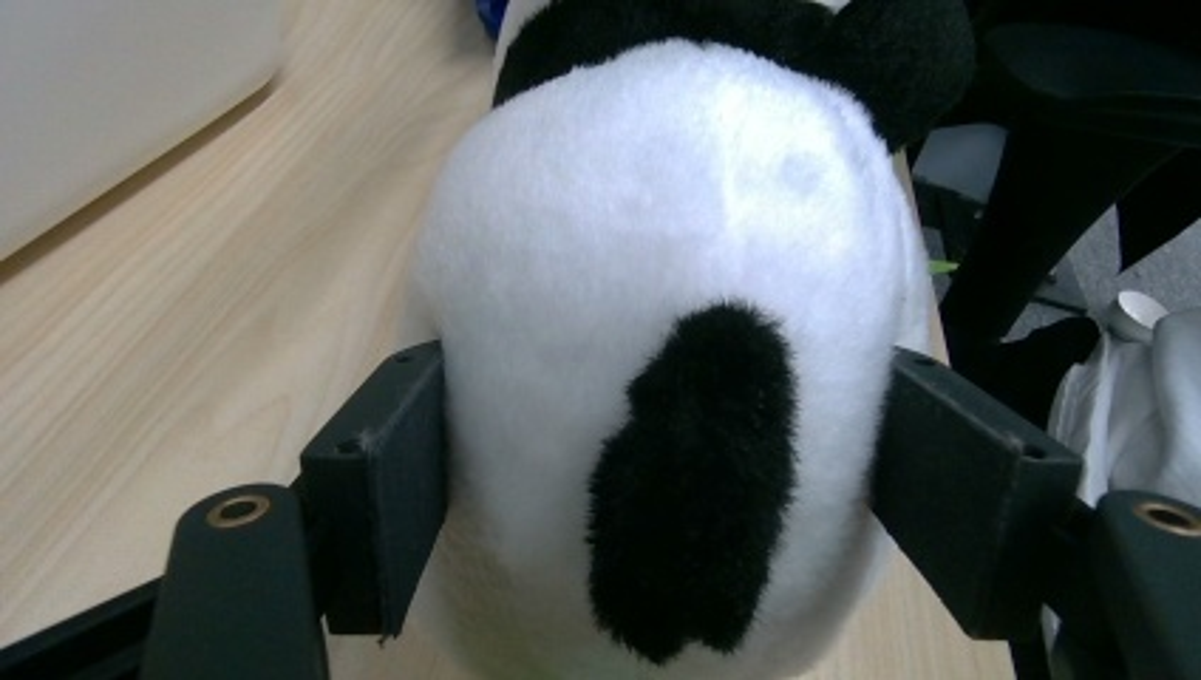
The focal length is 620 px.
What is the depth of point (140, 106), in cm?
22.3
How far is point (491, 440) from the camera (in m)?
0.087
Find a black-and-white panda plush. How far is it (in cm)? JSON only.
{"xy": [669, 287], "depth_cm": 7.4}
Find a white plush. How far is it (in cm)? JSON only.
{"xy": [672, 185], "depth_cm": 7.7}
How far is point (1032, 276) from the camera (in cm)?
47.4
